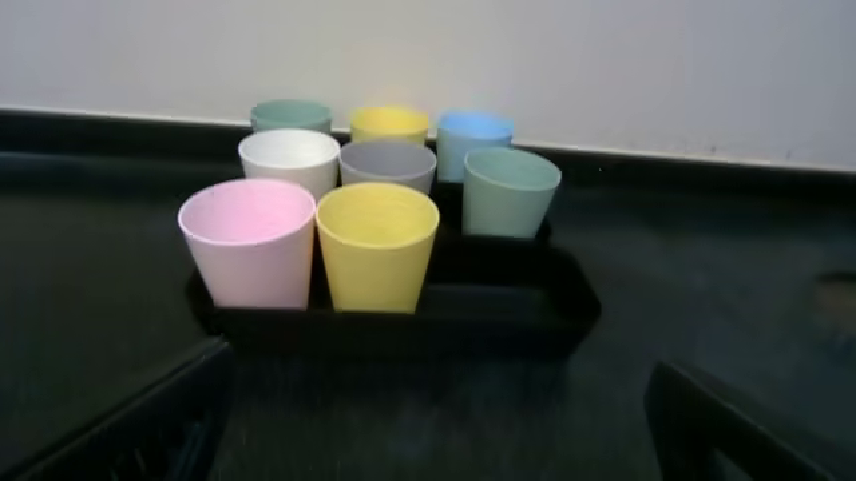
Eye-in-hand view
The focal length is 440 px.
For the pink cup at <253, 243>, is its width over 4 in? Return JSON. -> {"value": false}
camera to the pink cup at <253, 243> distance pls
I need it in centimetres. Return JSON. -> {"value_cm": 22.4}
